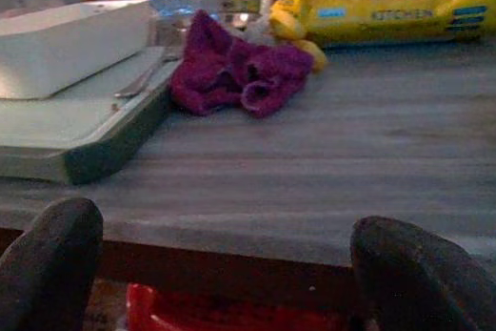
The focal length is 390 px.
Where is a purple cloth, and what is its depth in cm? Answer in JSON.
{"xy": [241, 70], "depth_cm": 33.5}
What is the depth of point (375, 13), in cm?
41.5
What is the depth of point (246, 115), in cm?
30.6
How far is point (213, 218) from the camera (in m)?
0.199
